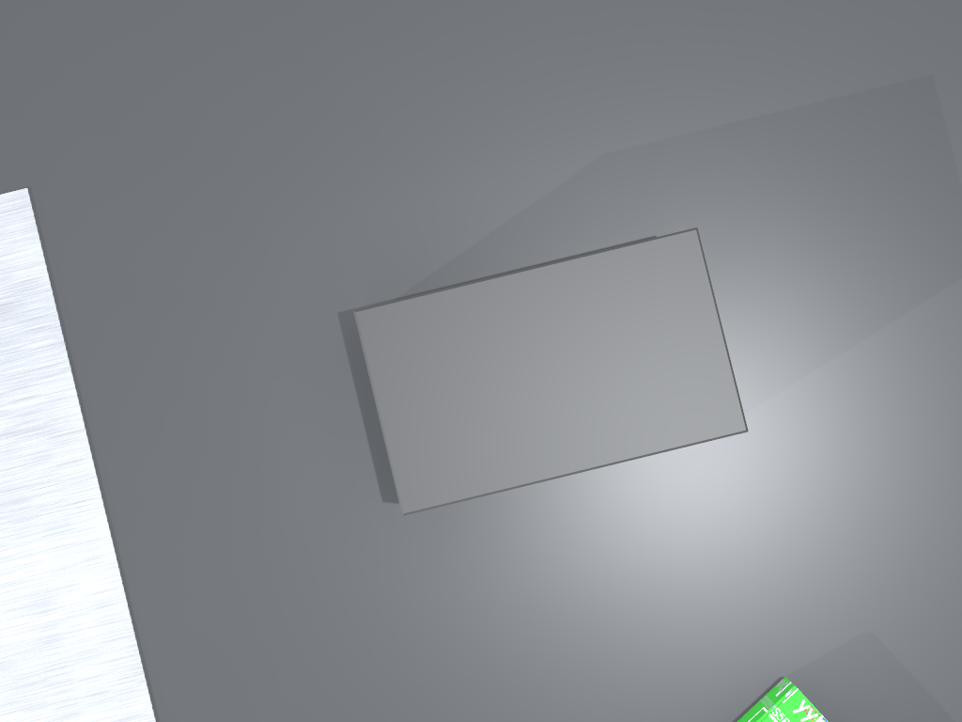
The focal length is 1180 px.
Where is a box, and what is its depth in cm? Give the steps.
Pixel: (550, 371)
Edge pixels: (378, 413), (722, 329)
Span in pixels = sqrt((722 - 378)^2 + (413 - 329)^2) = 354 px
Actual span ≈ 11.8 cm
Depth = focal length * actual span / span in pixels = 1180 * 11.8 / 354 = 39.3 cm
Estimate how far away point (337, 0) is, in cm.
44.3
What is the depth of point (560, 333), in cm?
39.4
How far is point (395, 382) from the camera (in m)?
0.393
